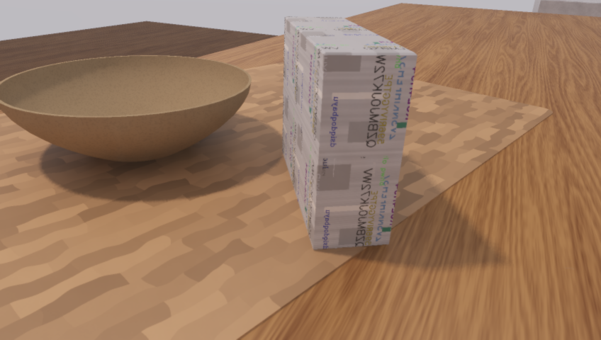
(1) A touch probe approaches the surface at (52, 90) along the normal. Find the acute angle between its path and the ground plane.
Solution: 37°.
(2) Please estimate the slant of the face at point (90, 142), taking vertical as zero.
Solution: 40°.
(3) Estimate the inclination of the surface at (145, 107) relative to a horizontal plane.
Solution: 35°.
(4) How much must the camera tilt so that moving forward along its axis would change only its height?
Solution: 64°.
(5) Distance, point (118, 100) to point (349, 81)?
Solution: 0.247 metres.
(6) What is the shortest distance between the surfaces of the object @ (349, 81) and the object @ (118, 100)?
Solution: 0.023 metres.
